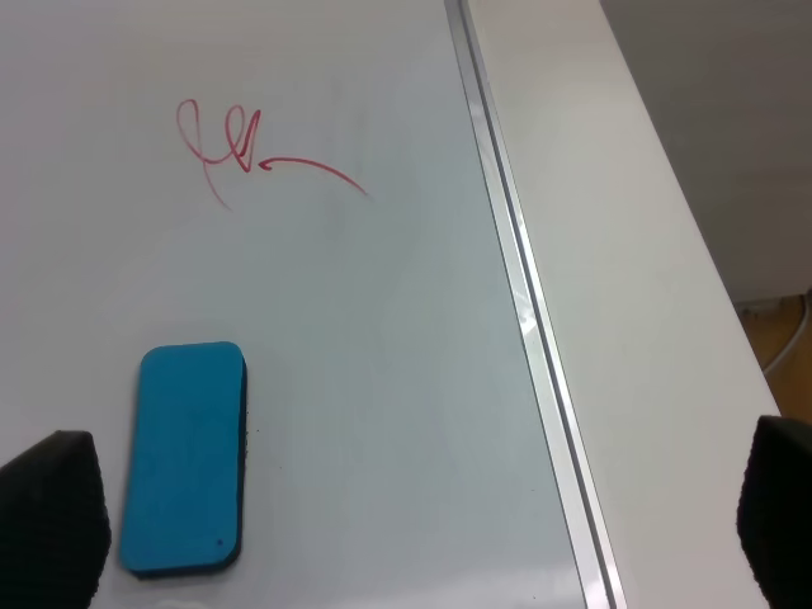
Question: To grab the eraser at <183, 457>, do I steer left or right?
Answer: left

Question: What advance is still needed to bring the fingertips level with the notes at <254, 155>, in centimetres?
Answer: 42.9 centimetres

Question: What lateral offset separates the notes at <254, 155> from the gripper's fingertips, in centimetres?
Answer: left by 10.6 centimetres

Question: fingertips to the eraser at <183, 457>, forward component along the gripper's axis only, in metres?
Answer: 0.231 metres

